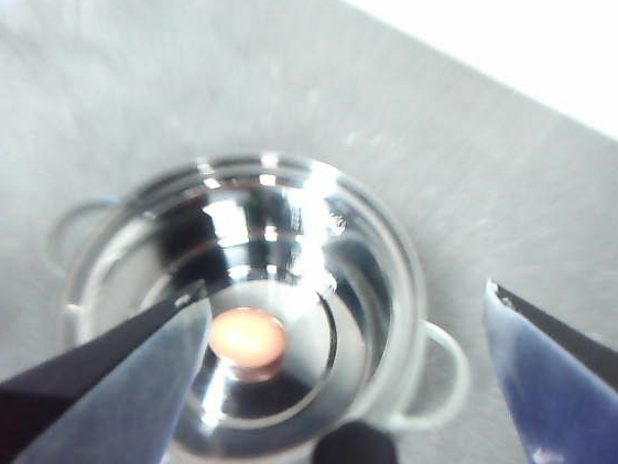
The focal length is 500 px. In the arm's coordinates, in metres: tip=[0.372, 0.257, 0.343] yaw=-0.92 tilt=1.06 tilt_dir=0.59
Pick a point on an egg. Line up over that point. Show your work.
Egg: at (247, 337)
Where the gripper would land: (299, 457)
Gap right in the image ≈ -0.044 m
Gap up in the image ≈ 0.095 m
Image right, in the arm's axes = (cos(yaw), sin(yaw)) = (cos(-0.92), sin(-0.92)) = (0.606, -0.796)
Image up, in the arm's axes = (-sin(yaw), cos(yaw)) = (0.796, 0.606)
Move = gap right × image right + gap up × image up = -0.044 × (0.606, -0.796) + 0.095 × (0.796, 0.606) = (0.049, 0.093) m
New position = tip + move = (0.372, 0.257) + (0.049, 0.093) = (0.421, 0.350) m
Distance to move = √(0.049² + 0.093²) = 0.105 m
Lined up before the move (within 0.02 m)? 0.105 ≥ 0.02, so no
